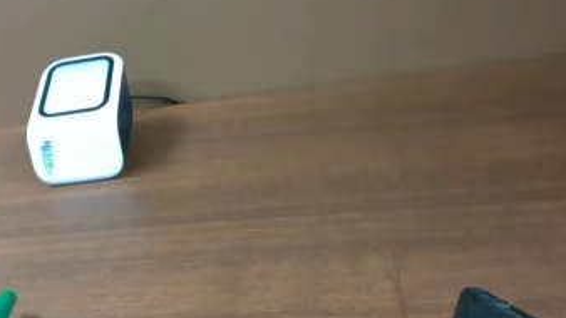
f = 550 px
- depth to pixel (449, 97): 576mm
- pixel (178, 37) compared to pixel (67, 164), nearer: Pixel (67, 164)
- pixel (308, 59)/pixel (342, 163) farther from lens: Pixel (308, 59)
- camera range to pixel (382, 151): 500mm
- pixel (394, 148) camera range: 504mm
